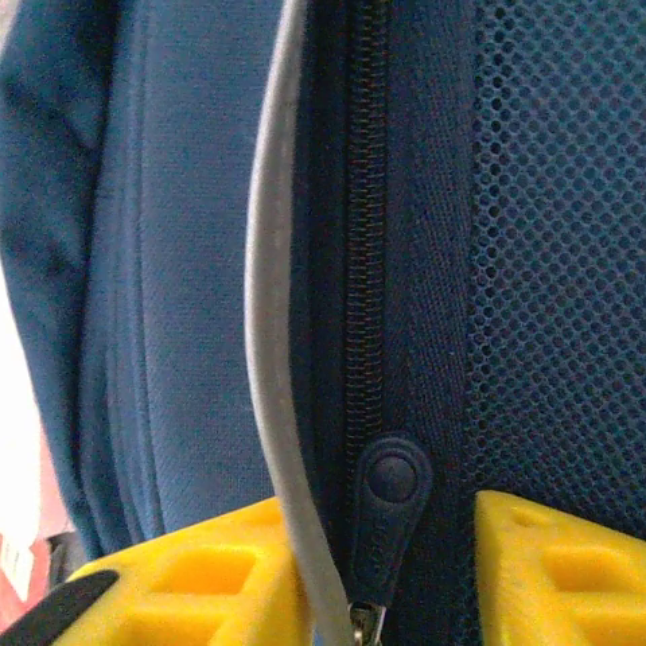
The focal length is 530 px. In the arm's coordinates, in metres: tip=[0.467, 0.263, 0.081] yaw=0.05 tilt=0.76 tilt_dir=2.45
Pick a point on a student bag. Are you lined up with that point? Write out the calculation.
Student bag: pixel (139, 269)
Where the gripper would land if it went straight down: (406, 513)
Error right in the image: about -0.065 m
Error up in the image: about 0.047 m
Image right, in the arm's axes = (cos(yaw), sin(yaw)) = (cos(0.05), sin(0.05)) = (0.999, 0.050)
Image up, in the arm's axes = (-sin(yaw), cos(yaw)) = (-0.050, 0.999)
Move = error right * image right + error up * image up = -0.065 * (0.999, 0.050) + 0.047 * (-0.050, 0.999) = (-0.067, 0.044) m
Goal = tip + move = (0.467, 0.263) + (-0.067, 0.044) = (0.400, 0.307) m
Distance to move = sqrt((-0.067)^2 + 0.044^2) = 0.080 m
Lined up (within 0.02 m)? 0.080 >= 0.02, so no
